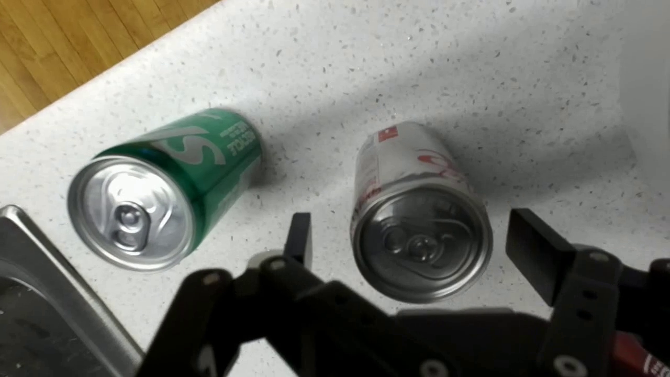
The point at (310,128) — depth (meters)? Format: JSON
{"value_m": 0.245}
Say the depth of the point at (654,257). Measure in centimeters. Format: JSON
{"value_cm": 25.5}
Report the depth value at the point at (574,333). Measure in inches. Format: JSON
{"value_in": 3.0}
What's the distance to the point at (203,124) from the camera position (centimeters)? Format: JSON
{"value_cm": 20.1}
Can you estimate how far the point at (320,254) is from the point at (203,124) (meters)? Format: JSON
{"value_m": 0.127}
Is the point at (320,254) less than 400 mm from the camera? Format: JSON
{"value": true}
